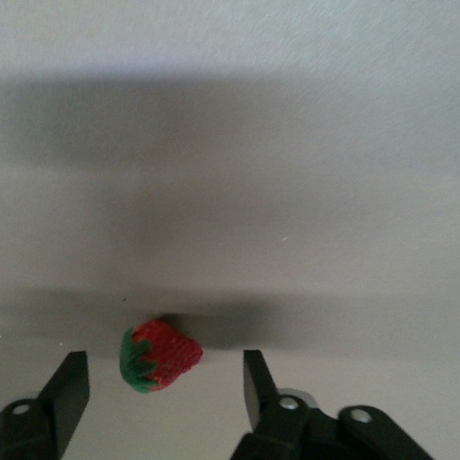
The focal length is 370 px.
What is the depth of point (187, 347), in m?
0.169
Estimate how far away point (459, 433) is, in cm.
19.0
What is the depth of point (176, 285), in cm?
16.6
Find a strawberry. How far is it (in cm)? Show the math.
Pixel: (159, 356)
Edge pixels: (123, 377), (182, 331)
Size in pixels = √((182 - 123)² + (377 - 331)²) = 75 px
Actual size ≈ 3.2 cm
Depth = focal length × actual size / size in pixels = 370 × 3.2 / 75 = 15.8 cm
